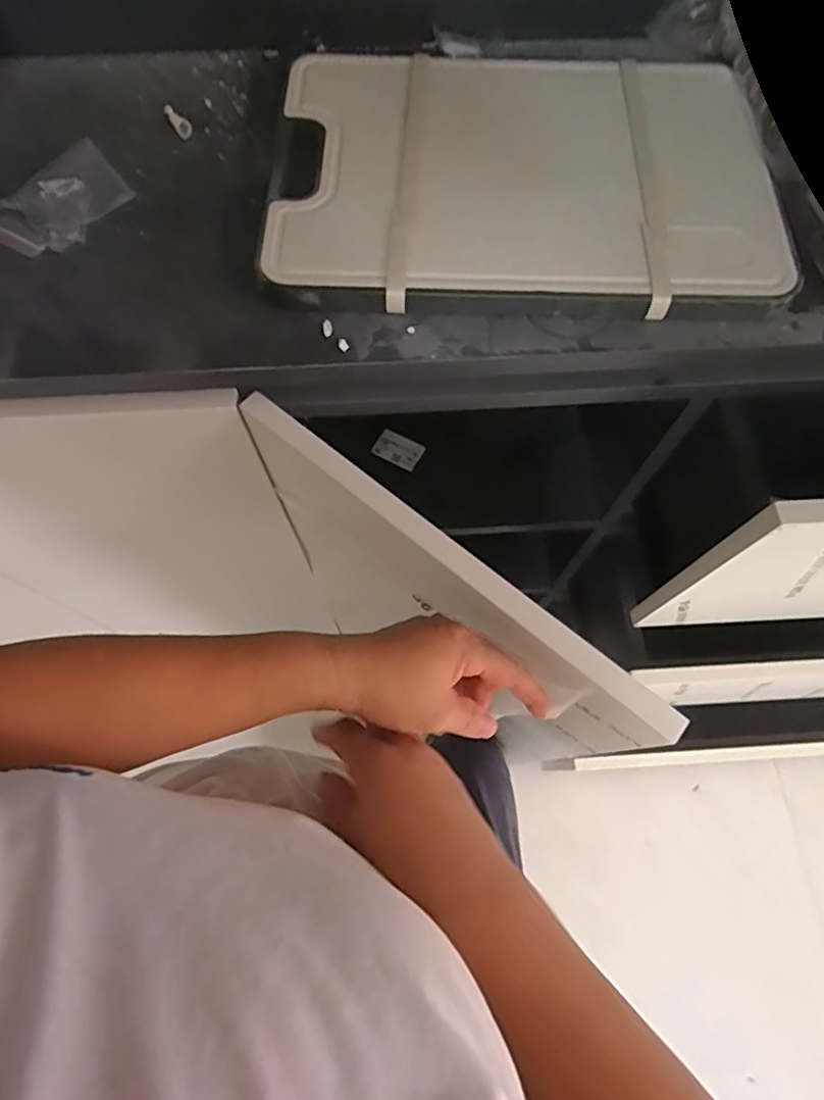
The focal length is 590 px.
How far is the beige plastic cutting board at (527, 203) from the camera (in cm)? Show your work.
Edge pixels: (267, 206), (785, 220)
True size ≈ 37.5 cm
Size in pixels = √((785 − 267)² + (220 − 206)²) = 518 px
Depth = focal length × true size / size in pixels = 590 × 37.5 / 518 = 42.7 cm
